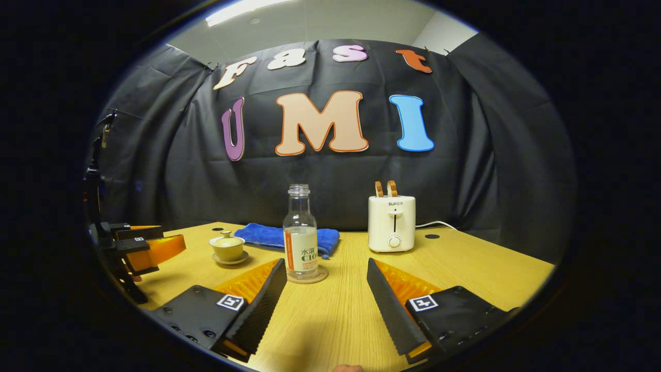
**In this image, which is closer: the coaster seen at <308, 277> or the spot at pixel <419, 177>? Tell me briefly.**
Closer: the coaster seen at <308, 277>

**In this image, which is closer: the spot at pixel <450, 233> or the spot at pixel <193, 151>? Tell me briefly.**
Closer: the spot at pixel <450, 233>

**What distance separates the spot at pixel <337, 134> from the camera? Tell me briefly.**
Depth: 66.1 cm.

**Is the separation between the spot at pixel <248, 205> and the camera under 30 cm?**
No

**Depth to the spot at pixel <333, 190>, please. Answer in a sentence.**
It's roughly 67.7 cm from the lens.

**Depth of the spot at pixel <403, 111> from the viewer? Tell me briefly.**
Approximately 63.5 cm.

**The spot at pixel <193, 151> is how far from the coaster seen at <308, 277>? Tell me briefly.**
Around 95.3 cm, point to point.

